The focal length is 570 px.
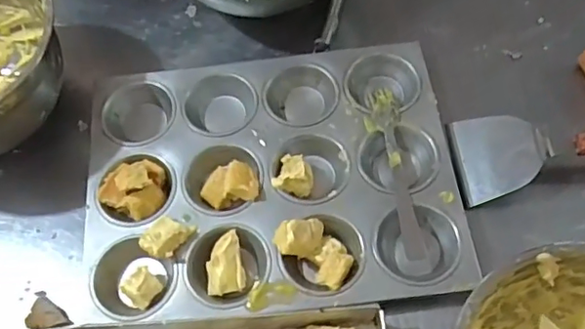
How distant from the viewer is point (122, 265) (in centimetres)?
50.4

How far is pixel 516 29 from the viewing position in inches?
24.47

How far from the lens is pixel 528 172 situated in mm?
500

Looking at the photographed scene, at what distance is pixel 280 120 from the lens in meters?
0.549

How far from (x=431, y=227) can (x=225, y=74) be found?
24.7 centimetres

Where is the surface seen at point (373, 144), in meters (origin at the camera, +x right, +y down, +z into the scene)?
(0.076, -0.018, 0.535)

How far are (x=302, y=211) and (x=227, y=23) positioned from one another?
24.4 centimetres

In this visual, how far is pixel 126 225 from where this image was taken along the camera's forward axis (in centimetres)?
51.5

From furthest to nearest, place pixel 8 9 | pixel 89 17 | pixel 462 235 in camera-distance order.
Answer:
pixel 89 17, pixel 8 9, pixel 462 235

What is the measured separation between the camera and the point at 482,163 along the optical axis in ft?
1.734

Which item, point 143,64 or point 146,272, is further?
point 143,64

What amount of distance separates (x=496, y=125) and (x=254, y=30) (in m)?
0.275

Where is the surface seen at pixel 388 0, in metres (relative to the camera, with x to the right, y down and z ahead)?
(0.113, -0.195, 0.673)

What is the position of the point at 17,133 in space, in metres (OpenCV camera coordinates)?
(-0.255, -0.029, 0.525)

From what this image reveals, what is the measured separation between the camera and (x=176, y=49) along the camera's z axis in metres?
0.627

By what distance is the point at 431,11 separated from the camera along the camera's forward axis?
2.179 feet

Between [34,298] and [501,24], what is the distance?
55.1 centimetres

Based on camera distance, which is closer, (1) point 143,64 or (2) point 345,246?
(2) point 345,246

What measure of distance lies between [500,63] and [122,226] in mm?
416

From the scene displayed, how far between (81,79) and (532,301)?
1.592 ft

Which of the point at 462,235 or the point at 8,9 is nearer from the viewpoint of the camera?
the point at 462,235

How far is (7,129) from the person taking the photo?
1.681 feet

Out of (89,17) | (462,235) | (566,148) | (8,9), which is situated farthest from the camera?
(89,17)
